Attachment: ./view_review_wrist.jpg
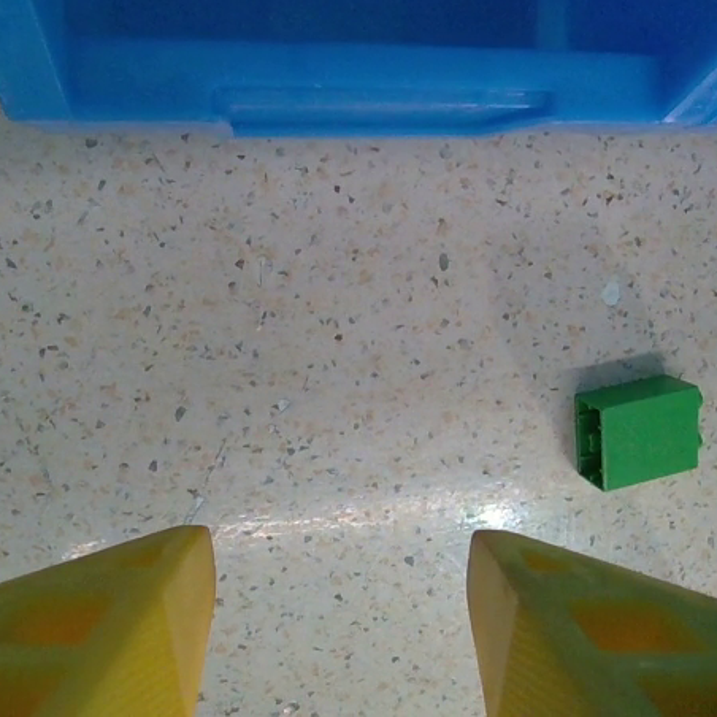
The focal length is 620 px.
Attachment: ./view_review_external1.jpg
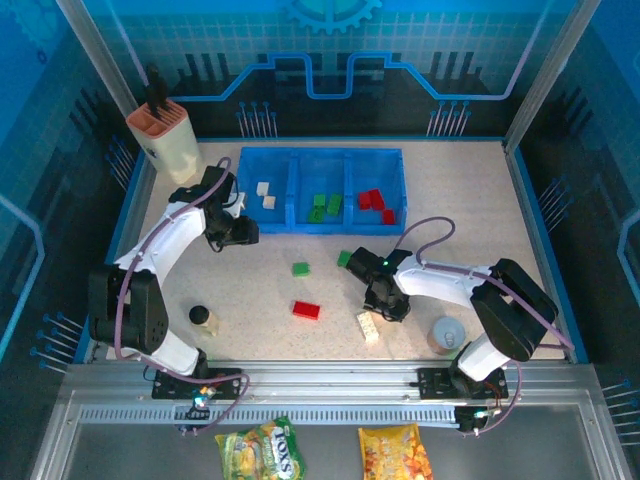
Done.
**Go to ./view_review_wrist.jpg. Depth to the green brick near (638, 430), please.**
0.209 m.

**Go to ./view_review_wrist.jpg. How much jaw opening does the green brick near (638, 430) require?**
0.042 m.

